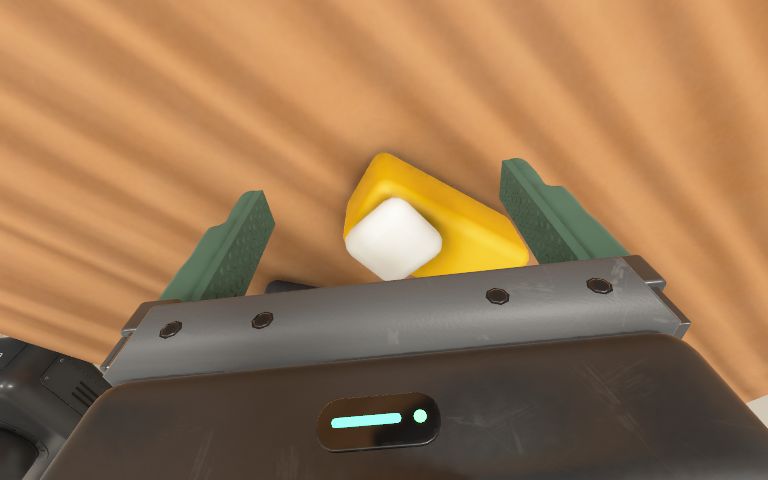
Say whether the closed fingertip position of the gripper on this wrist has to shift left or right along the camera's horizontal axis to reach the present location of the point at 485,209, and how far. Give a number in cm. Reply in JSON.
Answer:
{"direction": "right", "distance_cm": 8.0}

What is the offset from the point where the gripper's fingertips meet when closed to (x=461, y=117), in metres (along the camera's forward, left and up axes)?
(0.078, -0.055, 0.065)

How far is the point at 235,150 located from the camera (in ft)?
0.822

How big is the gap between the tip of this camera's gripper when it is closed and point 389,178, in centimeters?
5.2

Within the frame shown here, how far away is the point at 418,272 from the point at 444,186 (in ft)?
0.221

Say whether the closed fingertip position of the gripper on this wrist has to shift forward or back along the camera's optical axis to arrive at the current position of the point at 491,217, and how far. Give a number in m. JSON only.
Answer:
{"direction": "forward", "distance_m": 0.095}

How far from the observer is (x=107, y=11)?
200 millimetres

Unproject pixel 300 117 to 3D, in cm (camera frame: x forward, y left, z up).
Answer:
(23.8, 5.8, 8.6)

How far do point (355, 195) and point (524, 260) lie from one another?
0.131 metres

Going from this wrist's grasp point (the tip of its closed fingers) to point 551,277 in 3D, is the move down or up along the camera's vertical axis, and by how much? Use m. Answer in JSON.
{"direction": "down", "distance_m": 0.030}

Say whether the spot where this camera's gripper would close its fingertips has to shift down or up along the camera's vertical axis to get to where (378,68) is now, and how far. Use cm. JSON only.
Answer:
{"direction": "up", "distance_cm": 8.9}

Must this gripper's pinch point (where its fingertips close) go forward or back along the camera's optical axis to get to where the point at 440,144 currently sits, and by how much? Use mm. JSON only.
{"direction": "forward", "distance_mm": 89}

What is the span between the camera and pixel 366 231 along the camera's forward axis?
20.1cm

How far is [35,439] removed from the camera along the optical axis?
456 mm

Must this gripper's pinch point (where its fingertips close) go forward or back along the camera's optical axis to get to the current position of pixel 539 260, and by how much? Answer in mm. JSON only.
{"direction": "back", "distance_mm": 39}

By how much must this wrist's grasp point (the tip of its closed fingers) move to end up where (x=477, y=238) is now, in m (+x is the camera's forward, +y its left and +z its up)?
(0.067, -0.064, -0.021)

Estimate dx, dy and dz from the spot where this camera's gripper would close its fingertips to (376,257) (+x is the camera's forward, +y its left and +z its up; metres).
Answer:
(0.046, 0.004, -0.033)

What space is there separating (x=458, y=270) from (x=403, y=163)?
0.087 metres

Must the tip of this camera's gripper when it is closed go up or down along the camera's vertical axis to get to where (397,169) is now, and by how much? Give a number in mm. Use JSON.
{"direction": "up", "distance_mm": 25}

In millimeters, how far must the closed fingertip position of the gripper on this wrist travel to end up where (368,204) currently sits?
54
